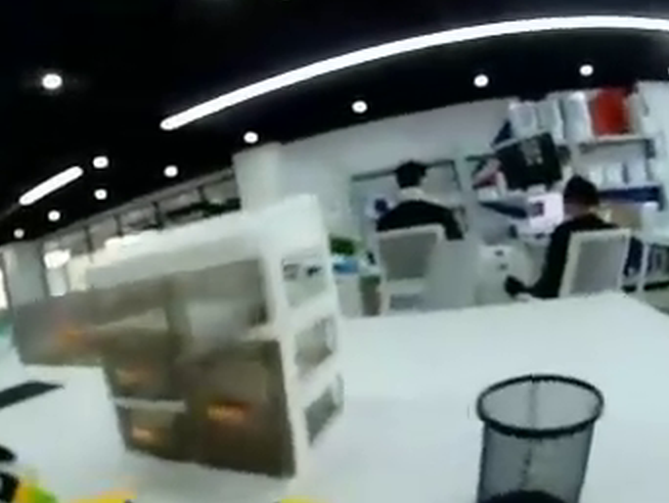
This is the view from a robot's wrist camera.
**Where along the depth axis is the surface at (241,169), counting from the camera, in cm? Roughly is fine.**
About 580 cm.

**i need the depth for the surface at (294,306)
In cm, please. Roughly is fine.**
Somewhere near 37 cm.

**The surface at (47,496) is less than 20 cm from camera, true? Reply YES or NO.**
NO.

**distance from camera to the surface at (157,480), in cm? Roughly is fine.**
Close to 34 cm.

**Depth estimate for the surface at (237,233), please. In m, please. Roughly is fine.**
Roughly 0.33 m from the viewpoint.

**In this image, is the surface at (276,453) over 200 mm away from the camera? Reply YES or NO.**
YES.

